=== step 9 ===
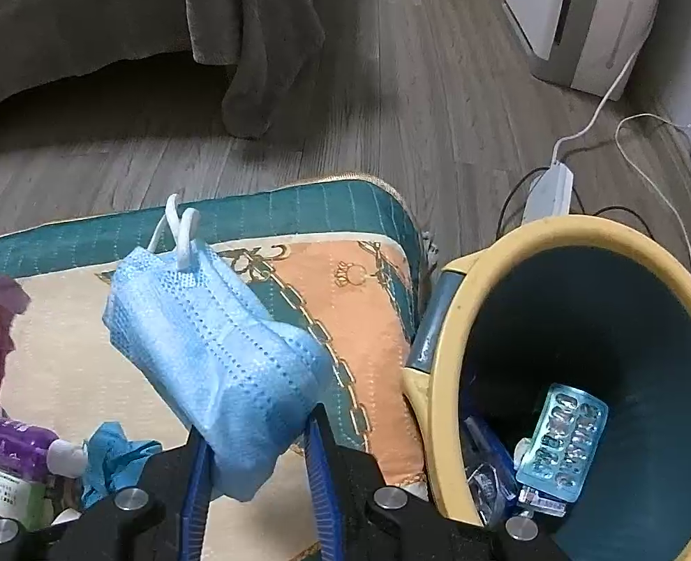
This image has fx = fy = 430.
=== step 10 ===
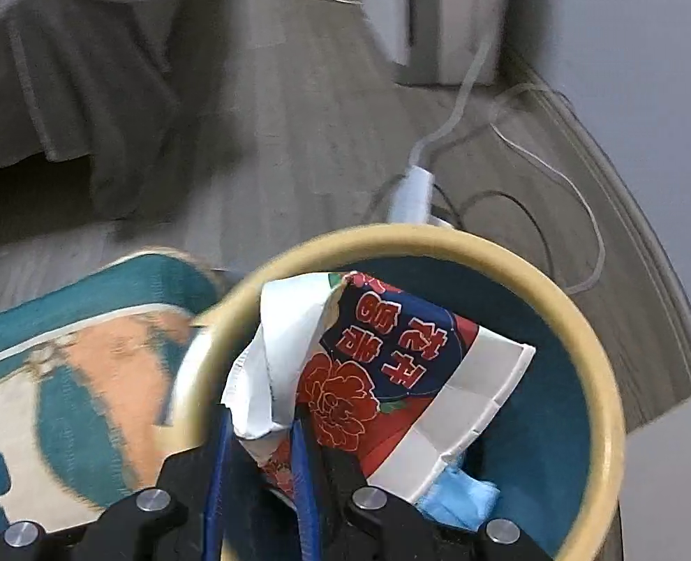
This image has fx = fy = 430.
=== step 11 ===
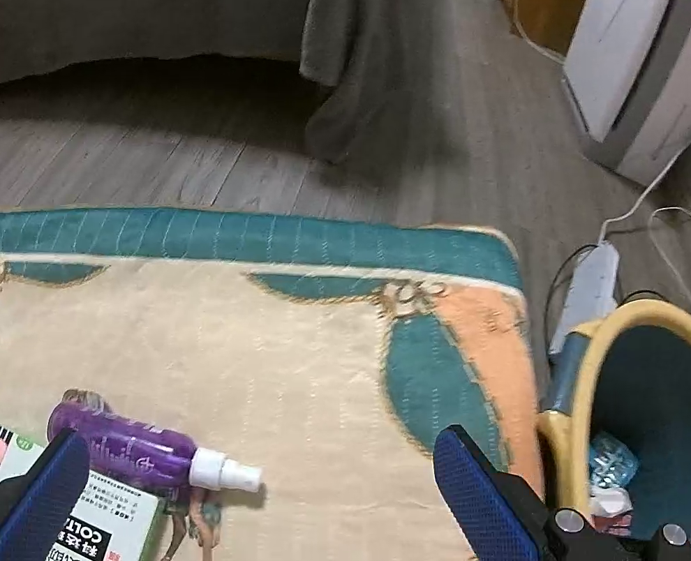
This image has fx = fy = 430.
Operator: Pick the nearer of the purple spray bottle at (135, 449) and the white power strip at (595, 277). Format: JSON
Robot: {"value": "purple spray bottle"}
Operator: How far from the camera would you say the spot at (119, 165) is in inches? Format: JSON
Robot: {"value_in": 25.7}
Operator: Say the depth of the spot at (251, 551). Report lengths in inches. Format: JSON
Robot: {"value_in": 7.7}
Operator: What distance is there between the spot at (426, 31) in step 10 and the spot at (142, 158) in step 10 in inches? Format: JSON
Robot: {"value_in": 23.6}
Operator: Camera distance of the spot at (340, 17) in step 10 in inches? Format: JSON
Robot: {"value_in": 43.2}
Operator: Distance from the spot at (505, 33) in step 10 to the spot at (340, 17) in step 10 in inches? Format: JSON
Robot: {"value_in": 20.2}
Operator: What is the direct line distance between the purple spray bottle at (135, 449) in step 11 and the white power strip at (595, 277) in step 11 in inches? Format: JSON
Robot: {"value_in": 25.3}
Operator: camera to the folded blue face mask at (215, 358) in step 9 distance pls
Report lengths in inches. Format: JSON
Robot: {"value_in": 4.1}
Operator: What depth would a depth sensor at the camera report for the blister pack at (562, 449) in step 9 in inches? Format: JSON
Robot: {"value_in": 13.0}
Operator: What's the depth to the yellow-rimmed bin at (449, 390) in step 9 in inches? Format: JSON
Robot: {"value_in": 8.1}
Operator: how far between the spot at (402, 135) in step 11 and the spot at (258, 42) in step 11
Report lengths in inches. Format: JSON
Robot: {"value_in": 12.4}
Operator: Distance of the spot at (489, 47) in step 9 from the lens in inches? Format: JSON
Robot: {"value_in": 33.1}
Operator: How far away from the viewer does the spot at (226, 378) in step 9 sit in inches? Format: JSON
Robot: {"value_in": 3.9}
